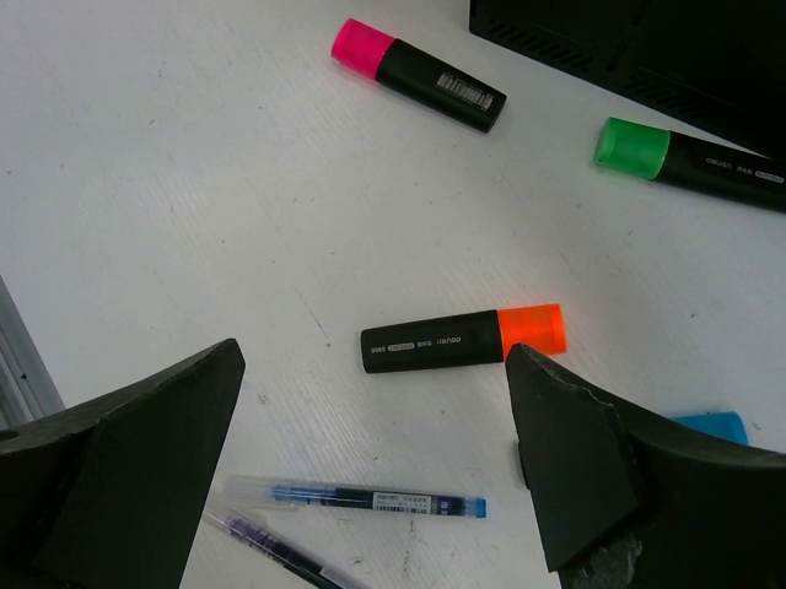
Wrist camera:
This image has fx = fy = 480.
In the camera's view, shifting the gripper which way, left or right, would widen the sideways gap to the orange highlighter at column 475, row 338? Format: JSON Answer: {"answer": "left"}
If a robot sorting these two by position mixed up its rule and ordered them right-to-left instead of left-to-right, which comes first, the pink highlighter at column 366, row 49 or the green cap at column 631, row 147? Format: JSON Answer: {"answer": "the green cap"}
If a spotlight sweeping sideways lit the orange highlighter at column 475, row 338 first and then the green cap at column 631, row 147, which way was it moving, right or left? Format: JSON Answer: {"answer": "right"}
